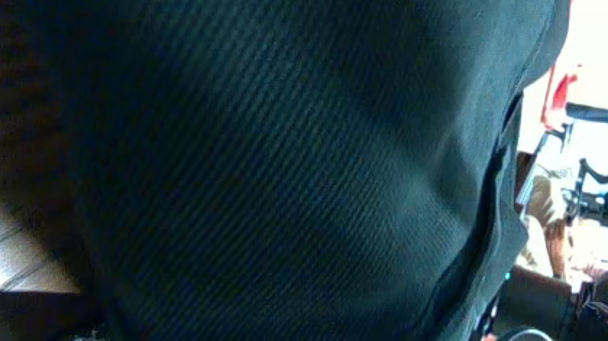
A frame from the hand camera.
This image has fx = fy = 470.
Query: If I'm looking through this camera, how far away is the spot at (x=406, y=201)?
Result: 64 millimetres.
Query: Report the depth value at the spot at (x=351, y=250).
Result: 61 millimetres.
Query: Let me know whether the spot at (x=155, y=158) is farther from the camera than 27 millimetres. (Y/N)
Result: Y.
